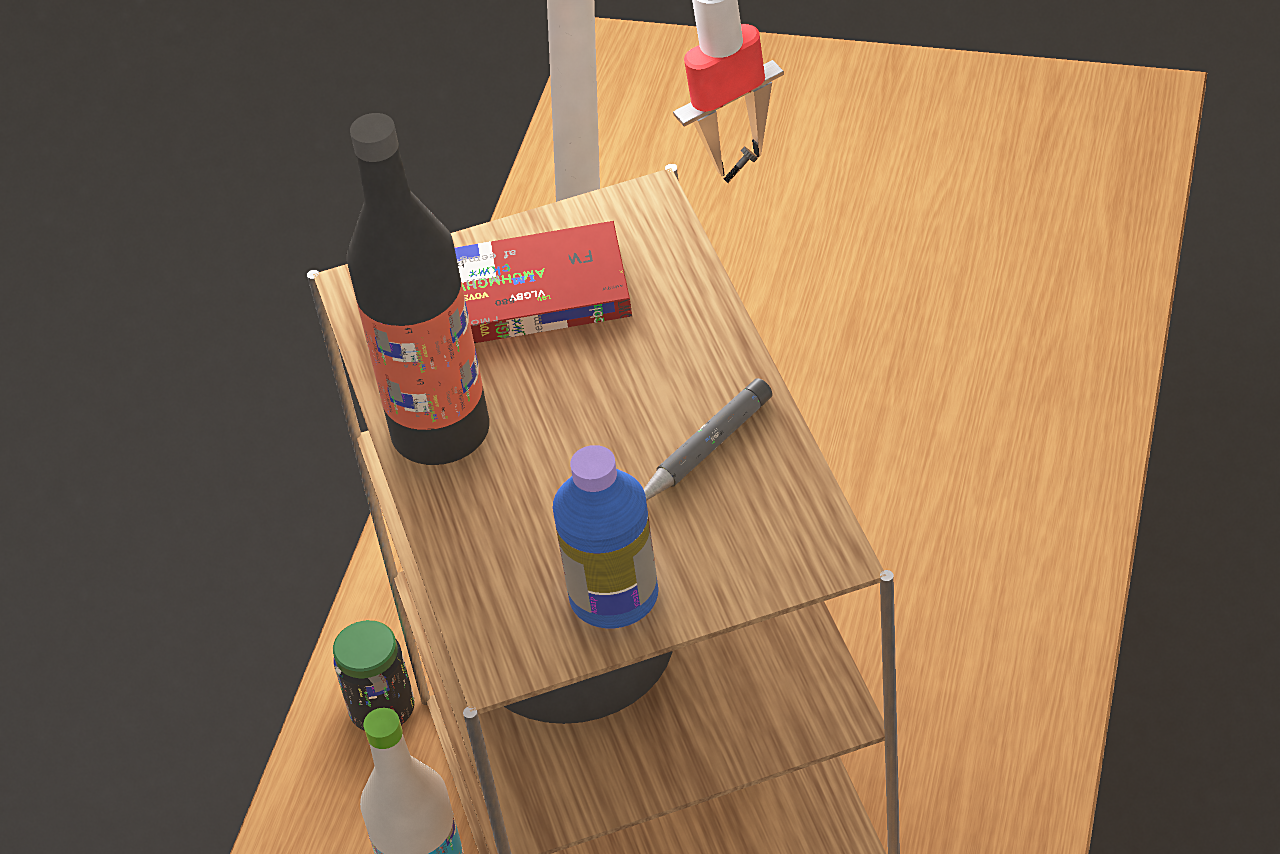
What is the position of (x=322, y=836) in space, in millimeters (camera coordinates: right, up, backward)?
(-301, -388, -2346)

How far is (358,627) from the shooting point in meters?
2.375

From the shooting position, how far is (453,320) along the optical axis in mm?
1760

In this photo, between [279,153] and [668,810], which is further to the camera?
[279,153]

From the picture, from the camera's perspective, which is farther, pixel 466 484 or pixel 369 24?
pixel 369 24

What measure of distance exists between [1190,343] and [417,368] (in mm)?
2198

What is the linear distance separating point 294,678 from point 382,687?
3.719 ft

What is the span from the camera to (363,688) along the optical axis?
2.358 m

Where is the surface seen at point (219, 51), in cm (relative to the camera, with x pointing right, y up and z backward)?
(-74.9, 66.9, -441.0)

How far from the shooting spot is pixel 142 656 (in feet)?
11.536

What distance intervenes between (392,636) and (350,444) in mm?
1413

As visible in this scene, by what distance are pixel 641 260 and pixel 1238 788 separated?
1.574 metres

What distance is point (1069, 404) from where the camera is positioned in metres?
2.622

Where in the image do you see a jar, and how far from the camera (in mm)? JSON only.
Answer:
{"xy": [372, 671], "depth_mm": 2344}

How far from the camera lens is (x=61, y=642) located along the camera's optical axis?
354.7cm

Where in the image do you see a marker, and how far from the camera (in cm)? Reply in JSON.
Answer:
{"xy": [709, 437], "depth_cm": 182.2}

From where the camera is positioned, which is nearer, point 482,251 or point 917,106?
point 482,251

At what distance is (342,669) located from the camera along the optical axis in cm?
235.2

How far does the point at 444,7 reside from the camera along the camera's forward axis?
443.6 cm
